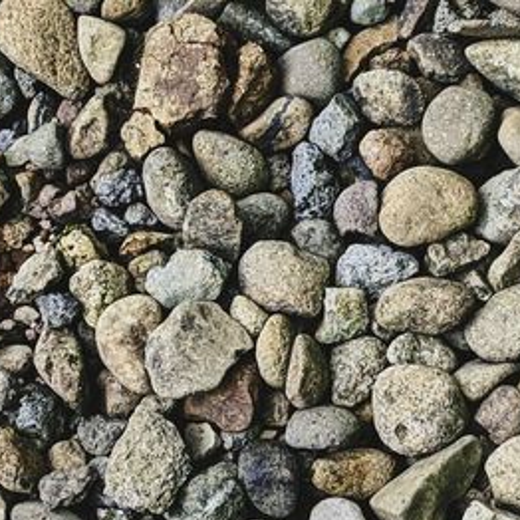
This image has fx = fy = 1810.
Say the depth of the brown stone at <181, 70>. I need it in inches.
28.2 inches
Say the depth of pixel <122, 155>. I need it in inches.
28.6 inches
Say the depth of pixel <179, 205>. I need it in inches.
28.1 inches
Say the depth of pixel <133, 145>. I need it in inches.
28.4 inches
Say the depth of pixel <298, 276>. I need it in inches.
27.6 inches
What's the as-the-crow-flies distance from pixel <122, 155> to the brown stone at <181, 70> in inches?
1.7 inches
